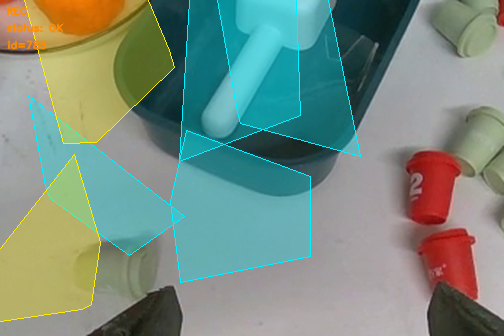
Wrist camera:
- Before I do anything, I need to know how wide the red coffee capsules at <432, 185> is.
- 2.9cm
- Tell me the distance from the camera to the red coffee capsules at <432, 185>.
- 36.7cm
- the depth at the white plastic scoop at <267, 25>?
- 43.1cm
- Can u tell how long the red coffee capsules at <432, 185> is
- 4.8cm
